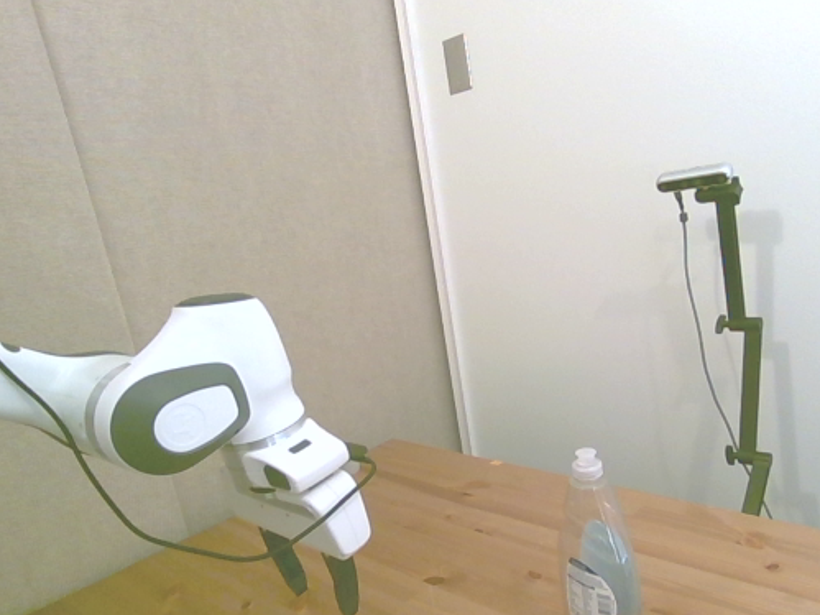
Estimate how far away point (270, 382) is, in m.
0.571
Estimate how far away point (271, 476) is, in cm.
57.3
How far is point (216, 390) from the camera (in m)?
0.518
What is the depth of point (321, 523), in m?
0.587
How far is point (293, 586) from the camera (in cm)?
70.4
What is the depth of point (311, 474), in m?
0.560
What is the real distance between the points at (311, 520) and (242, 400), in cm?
13.4
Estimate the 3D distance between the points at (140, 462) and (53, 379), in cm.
12.7
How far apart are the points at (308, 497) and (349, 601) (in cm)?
14.7
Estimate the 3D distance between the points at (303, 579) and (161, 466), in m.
0.268
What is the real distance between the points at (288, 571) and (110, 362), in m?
0.296
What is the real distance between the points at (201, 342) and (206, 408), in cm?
5.6
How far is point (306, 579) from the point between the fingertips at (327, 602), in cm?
4.3
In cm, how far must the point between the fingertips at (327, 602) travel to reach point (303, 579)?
4.3
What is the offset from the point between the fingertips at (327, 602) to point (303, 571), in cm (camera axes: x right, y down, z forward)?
-3.3, -2.7, 2.2
